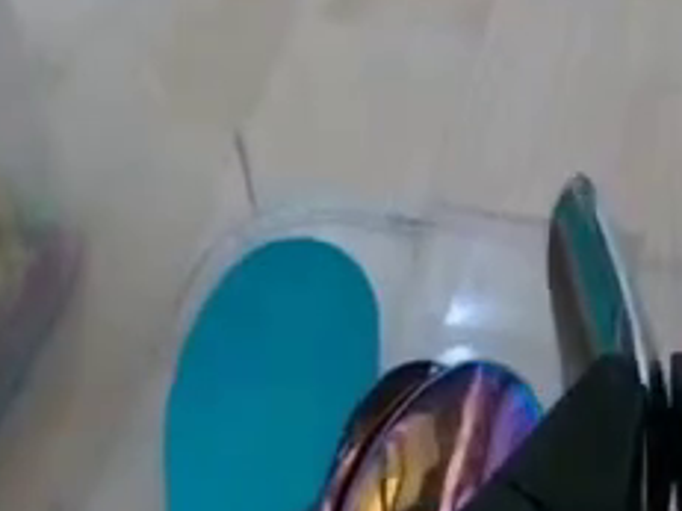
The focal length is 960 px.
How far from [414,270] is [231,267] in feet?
0.122

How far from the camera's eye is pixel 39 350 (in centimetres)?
20.4

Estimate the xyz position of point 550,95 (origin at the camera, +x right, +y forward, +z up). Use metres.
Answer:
(0.051, 0.229, 0.039)

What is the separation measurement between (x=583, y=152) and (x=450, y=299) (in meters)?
0.052

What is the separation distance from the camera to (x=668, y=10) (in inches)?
9.58

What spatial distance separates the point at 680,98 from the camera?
8.86 inches

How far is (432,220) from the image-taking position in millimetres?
210

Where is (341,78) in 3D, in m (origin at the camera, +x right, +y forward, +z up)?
(0.001, 0.237, 0.043)

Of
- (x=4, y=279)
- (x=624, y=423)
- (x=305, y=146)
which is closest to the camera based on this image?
(x=624, y=423)

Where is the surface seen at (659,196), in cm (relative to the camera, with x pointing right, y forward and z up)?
(7.2, 20.9, 1.3)

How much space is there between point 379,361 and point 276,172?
54mm

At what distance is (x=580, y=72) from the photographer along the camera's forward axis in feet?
0.764

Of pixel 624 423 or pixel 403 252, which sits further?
pixel 403 252

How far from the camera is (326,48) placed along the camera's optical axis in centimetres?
24.3

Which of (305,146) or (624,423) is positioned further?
(305,146)

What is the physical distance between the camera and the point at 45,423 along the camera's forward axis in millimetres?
196

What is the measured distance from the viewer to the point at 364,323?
193 mm

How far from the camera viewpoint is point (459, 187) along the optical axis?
21.4cm

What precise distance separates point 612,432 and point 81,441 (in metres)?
0.133

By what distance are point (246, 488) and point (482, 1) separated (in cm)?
14.2

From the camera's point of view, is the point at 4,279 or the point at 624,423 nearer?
the point at 624,423

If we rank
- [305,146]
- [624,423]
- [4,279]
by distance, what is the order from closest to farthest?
[624,423], [4,279], [305,146]

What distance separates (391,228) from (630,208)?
0.177 feet
